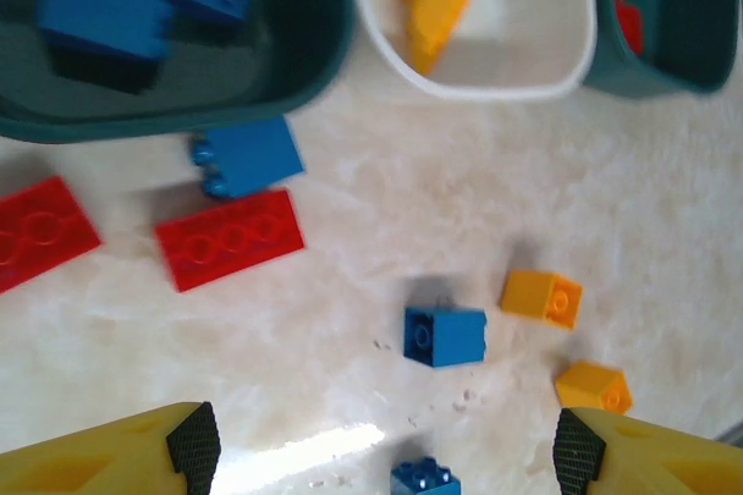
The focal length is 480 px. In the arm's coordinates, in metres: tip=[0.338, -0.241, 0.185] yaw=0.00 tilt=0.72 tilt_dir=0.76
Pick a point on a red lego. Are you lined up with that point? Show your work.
Red lego: at (248, 231)
Going straight down, the gripper lands at: (201, 325)
Gap right in the image: about 0.016 m
Gap up in the image: about 0.046 m
Image right, in the arm's axes = (cos(yaw), sin(yaw)) = (cos(0.00), sin(0.00)) = (1.000, 0.000)
Image up, in the arm's axes = (-sin(yaw), cos(yaw)) = (0.000, 1.000)
Move = gap right * image right + gap up * image up = 0.016 * (1.000, 0.000) + 0.046 * (0.000, 1.000) = (0.016, 0.046) m
New position = tip + move = (0.338, -0.241) + (0.016, 0.046) = (0.354, -0.195) m
Distance to move = sqrt(0.016^2 + 0.046^2) = 0.049 m
Lined up (within 0.02 m)? 0.049 >= 0.02, so no
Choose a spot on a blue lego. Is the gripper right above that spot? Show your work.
Blue lego: at (424, 488)
Going straight down, the gripper lands at: (201, 325)
Gap right in the image: about 0.117 m
Gap up in the image: about -0.099 m
Image right, in the arm's axes = (cos(yaw), sin(yaw)) = (cos(0.00), sin(0.00)) = (1.000, 0.000)
Image up, in the arm's axes = (-sin(yaw), cos(yaw)) = (0.000, 1.000)
Move = gap right * image right + gap up * image up = 0.117 * (1.000, 0.000) + (-0.099) * (0.000, 1.000) = (0.117, -0.099) m
New position = tip + move = (0.338, -0.241) + (0.117, -0.099) = (0.455, -0.340) m
Distance to move = sqrt(0.117^2 + (-0.099)^2) = 0.153 m
Lined up (within 0.02 m)? 0.153 >= 0.02, so no
